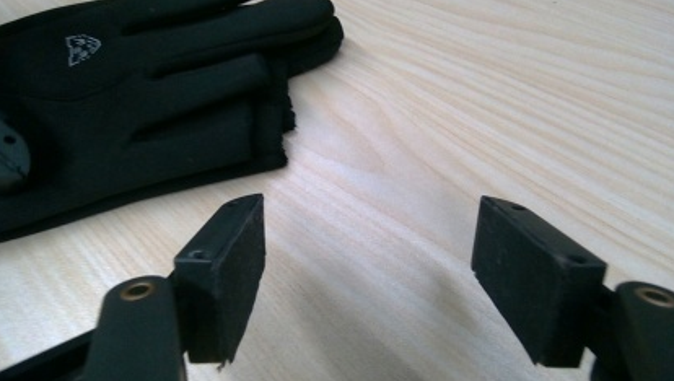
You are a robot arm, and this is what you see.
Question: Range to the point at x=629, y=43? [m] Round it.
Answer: 0.18

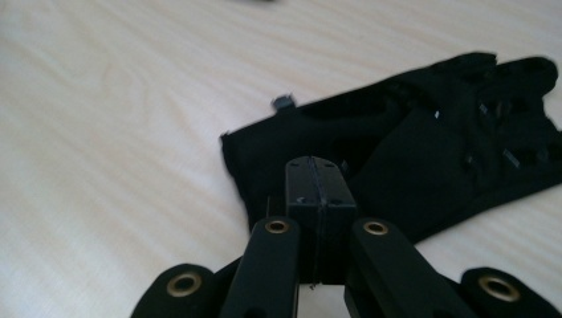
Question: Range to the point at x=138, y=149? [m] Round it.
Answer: 0.17

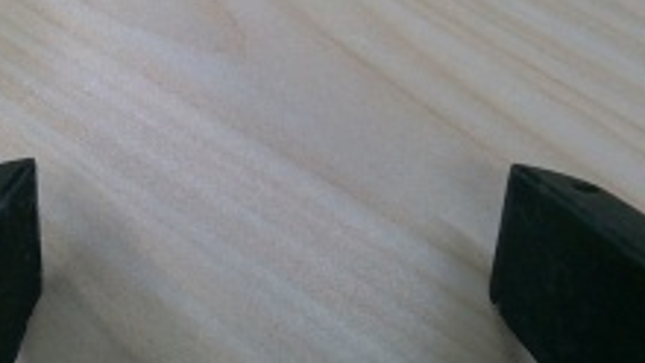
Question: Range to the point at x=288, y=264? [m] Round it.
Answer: 0.11

